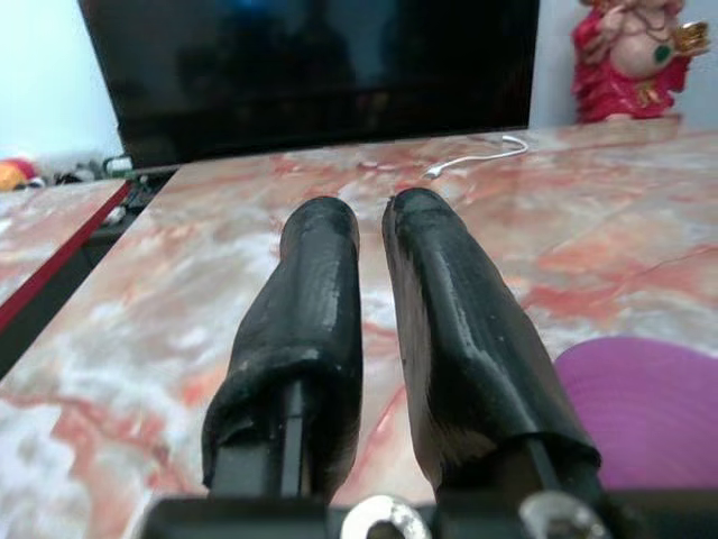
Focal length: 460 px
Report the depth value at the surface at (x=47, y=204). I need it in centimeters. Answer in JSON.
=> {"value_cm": 66.4}
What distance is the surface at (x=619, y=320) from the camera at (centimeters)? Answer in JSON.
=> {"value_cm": 31.1}
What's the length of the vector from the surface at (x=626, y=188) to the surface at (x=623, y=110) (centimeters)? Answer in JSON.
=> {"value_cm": 49.4}
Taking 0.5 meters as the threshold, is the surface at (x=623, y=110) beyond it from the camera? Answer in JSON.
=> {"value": true}
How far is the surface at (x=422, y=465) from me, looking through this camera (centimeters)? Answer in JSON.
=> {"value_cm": 7.3}
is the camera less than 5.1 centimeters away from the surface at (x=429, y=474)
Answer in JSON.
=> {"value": false}
